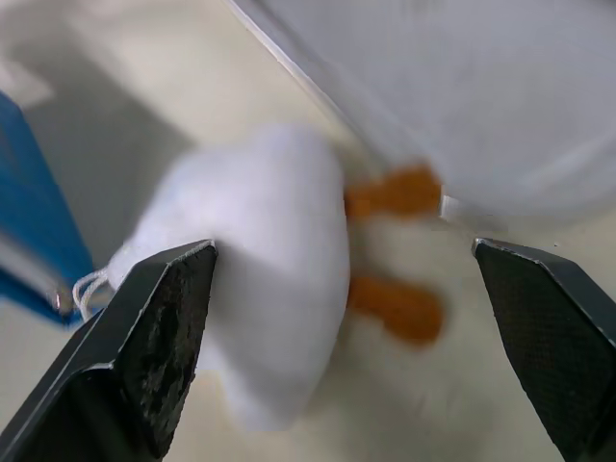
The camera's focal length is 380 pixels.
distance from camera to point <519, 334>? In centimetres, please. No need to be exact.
~8 centimetres
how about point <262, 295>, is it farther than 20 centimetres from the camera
no
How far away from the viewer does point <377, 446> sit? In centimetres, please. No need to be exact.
~10 centimetres
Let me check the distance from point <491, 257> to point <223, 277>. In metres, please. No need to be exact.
~0.07 metres
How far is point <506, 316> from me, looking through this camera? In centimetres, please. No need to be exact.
~9 centimetres
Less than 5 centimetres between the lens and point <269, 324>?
no
